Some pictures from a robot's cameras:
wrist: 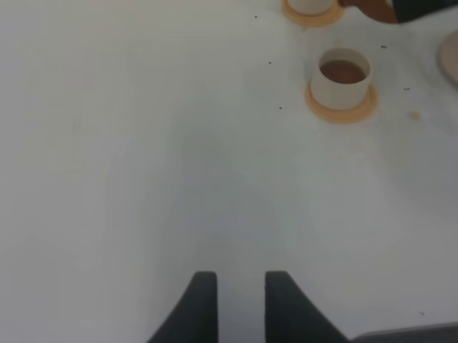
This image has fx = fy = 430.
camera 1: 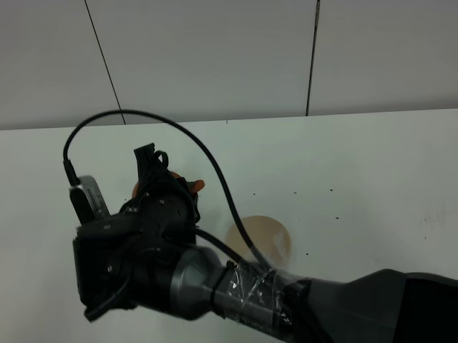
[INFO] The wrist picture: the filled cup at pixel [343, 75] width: 55 mm
